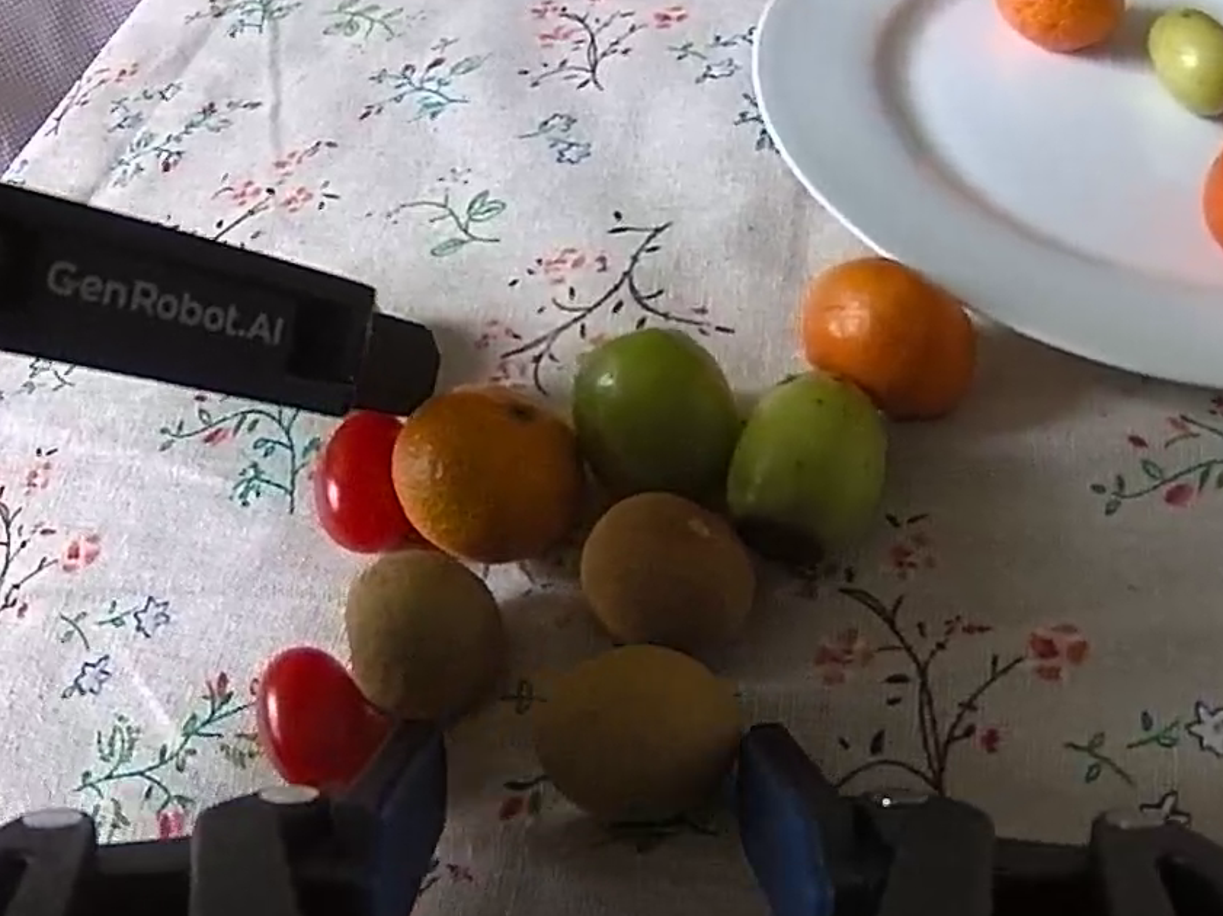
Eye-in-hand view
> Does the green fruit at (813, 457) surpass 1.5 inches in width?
no
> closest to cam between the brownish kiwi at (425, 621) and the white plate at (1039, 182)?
the brownish kiwi
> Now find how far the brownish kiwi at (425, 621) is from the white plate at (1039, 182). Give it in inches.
roughly 6.4 inches
